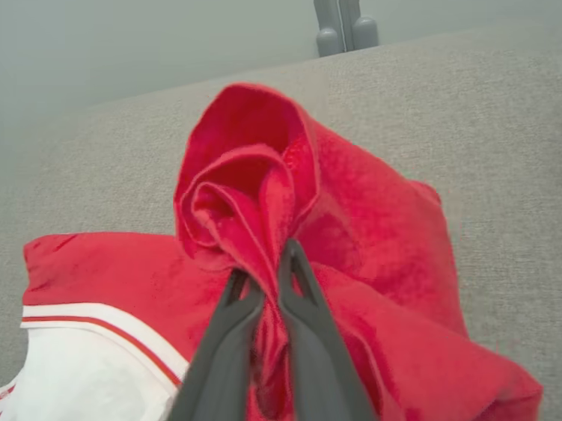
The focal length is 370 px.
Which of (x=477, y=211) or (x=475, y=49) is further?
(x=475, y=49)

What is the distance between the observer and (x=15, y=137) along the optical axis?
48.1cm

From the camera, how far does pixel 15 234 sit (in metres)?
0.345

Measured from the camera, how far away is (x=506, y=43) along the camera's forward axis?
322 mm

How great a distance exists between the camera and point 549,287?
19.7cm

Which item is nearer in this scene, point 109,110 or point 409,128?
point 409,128

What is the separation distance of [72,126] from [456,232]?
44.1cm

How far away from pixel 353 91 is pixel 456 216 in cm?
15.4

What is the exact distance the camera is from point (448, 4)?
562mm

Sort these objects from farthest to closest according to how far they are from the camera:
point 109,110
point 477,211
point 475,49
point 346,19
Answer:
1. point 346,19
2. point 109,110
3. point 475,49
4. point 477,211

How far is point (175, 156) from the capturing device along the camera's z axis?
1.125ft

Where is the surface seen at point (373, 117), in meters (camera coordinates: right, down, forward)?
(0.073, -0.075, 0.302)

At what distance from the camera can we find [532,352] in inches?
7.21

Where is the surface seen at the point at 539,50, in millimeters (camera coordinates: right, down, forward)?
(208, -129, 306)

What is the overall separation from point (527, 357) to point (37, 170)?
47.2cm

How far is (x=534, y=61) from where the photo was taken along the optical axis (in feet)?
0.981

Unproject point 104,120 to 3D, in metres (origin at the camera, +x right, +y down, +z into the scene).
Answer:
(-0.212, -0.109, 0.431)

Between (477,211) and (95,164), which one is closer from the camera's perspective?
(477,211)

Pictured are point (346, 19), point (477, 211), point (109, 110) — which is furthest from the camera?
point (346, 19)

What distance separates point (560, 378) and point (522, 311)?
34 mm

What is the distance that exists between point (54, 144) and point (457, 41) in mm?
449

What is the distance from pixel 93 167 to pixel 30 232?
0.089 metres

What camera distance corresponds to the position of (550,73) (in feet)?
0.942
